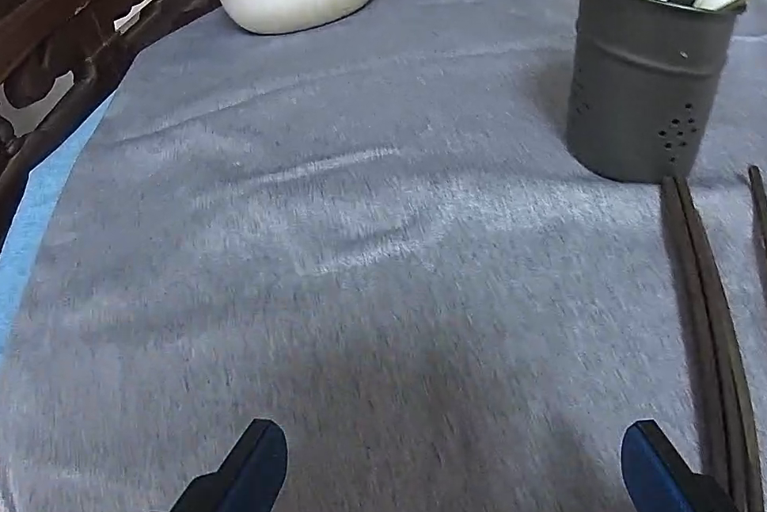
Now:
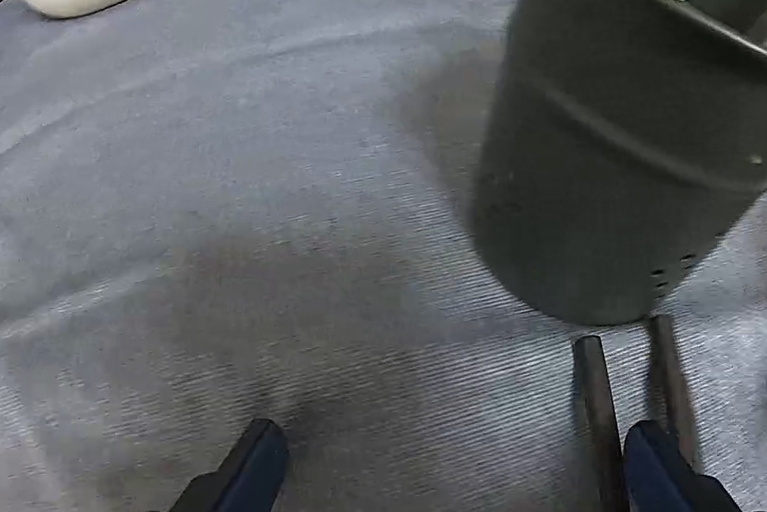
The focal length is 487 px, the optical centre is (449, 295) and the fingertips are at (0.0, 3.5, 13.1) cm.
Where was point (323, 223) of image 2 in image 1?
[483, 135]
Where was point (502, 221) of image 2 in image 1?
[582, 117]
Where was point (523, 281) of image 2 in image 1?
[595, 155]
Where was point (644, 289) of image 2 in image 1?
[657, 147]
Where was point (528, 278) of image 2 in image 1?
[597, 152]
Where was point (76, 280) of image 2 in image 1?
[322, 156]
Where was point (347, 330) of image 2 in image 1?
[500, 176]
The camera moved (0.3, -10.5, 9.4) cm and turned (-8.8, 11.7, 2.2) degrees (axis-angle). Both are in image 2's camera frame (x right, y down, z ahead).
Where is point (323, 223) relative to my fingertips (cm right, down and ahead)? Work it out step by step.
Same point in image 1: (483, 135)
Lens distortion: small
Without the rotation = (483, 135) rotated by (8.8, -11.7, -2.2) degrees = (374, 46)
Shift in y = 46 - 223 = -177 px
Pixels from centre = 46 - 295 = -249 px
Depth = (focal length * move down - pixels from centre * move ahead) / shift = (487 * (-10.5) - (-249) * 9.4) / (-177) = (-5113.5 - (-2340.6)) / (-177) = -2772.9 / (-177) = 15.7 cm
Right of the camera ≈ -4.2 cm
Down from the camera ≈ -2.4 cm
From the fingertips = (right, down, depth) - fingertips = (-4.2, -2.4, 15.7) - (0.0, 3.5, 13.1) = (-4.2, -5.9, 2.6) cm
Would the fingertips close on that exact spot? no
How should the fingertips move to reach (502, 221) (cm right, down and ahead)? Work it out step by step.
Same point in image 1: (582, 117)
Lens distortion: too large to triangulate
Estimated depth ≈ 12.7 cm
Right of the camera = (x - centre x) * depth / focal length = (502 - 449) * 12.7 / 487 = 1.4 cm
Down from the camera = (y - centre y) * depth / focal length = (221 - 295) * 12.7 / 487 = -1.9 cm
From the fingertips = (right, down, depth) - fingertips = (1.4, -1.9, 12.7) - (0.0, 3.5, 13.1) = (1.4, -5.4, -0.4) cm
Would the fingertips close on that exact spot? no
